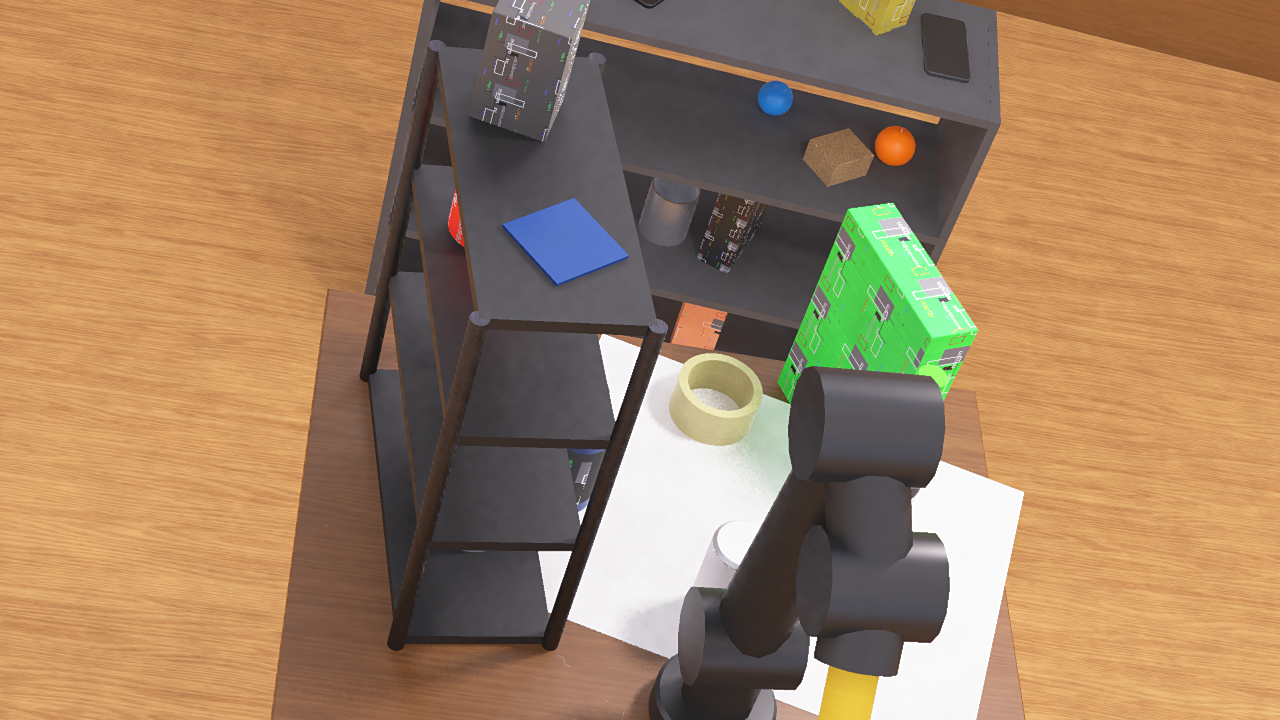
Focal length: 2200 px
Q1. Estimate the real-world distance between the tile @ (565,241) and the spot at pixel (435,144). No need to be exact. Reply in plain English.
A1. A string stretched from the tile @ (565,241) to the spot at pixel (435,144) would measure 1.8 meters.

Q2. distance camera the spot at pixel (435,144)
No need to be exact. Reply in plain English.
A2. From the viewpoint of this photo, the spot at pixel (435,144) is 3.7 meters away.

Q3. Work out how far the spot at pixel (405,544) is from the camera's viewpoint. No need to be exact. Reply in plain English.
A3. Looking through the camera, the spot at pixel (405,544) is about 2.2 meters away.

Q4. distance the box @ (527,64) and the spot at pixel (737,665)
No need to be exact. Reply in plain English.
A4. The distance separating the box @ (527,64) and the spot at pixel (737,665) is roughly 0.6 meters.

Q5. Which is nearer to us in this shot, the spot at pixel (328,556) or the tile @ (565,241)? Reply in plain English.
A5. When the spot at pixel (328,556) and the tile @ (565,241) are compared by distance to the camera, the closer is the tile @ (565,241).

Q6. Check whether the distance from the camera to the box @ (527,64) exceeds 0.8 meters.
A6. yes

